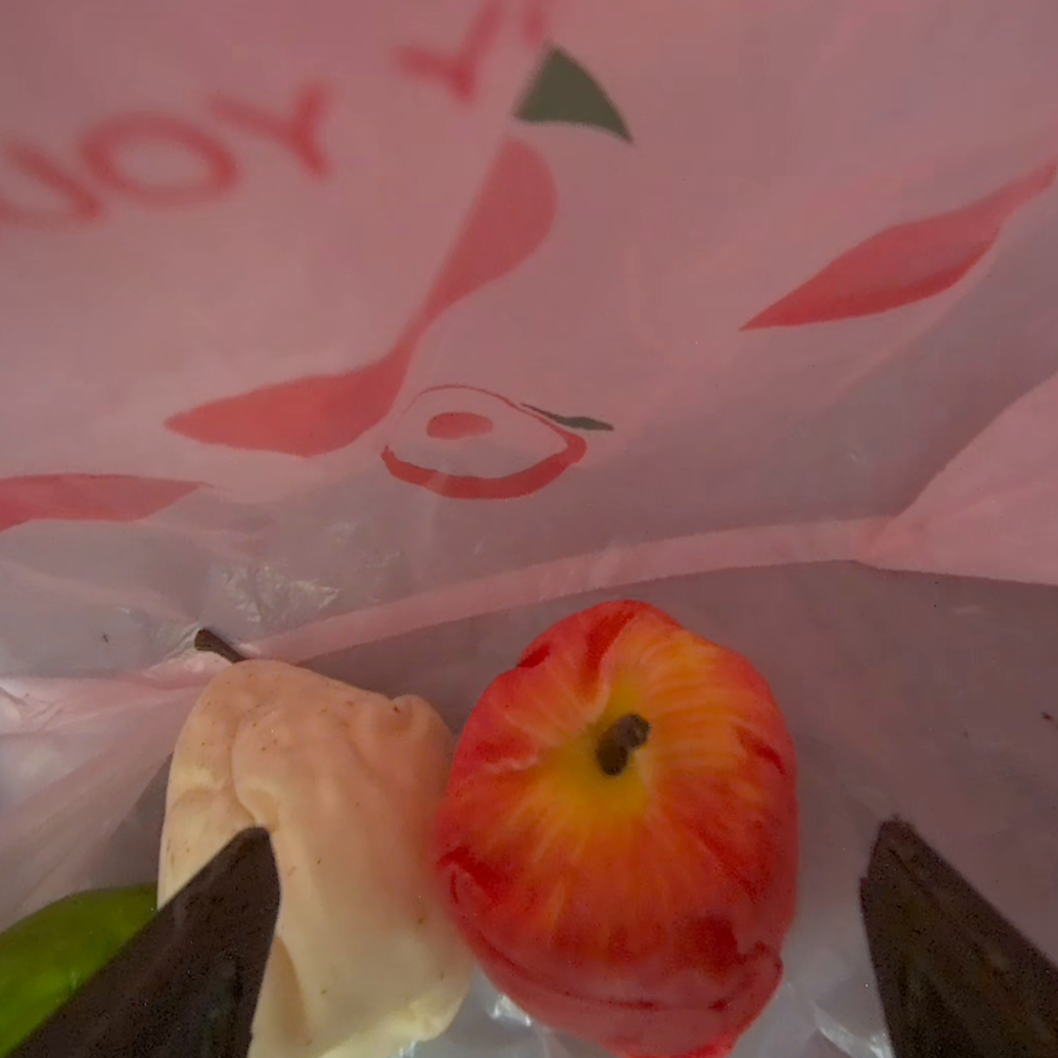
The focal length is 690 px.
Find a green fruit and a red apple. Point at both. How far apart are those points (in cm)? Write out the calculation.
Green fruit: pixel (18, 977), depth ≈ 14.5 cm
Red apple: pixel (618, 812), depth ≈ 11.7 cm
Difference in the image plane ≈ 13.2 cm
Depth difference = 14.5 − 11.7 = 2.8 cm
Distance = √(difference in the image plane² + depth difference²) = √(13.2² + 2.8²) = 13.5 cm
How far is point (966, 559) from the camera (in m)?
0.16
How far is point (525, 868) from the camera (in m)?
0.12
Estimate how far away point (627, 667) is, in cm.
13.1
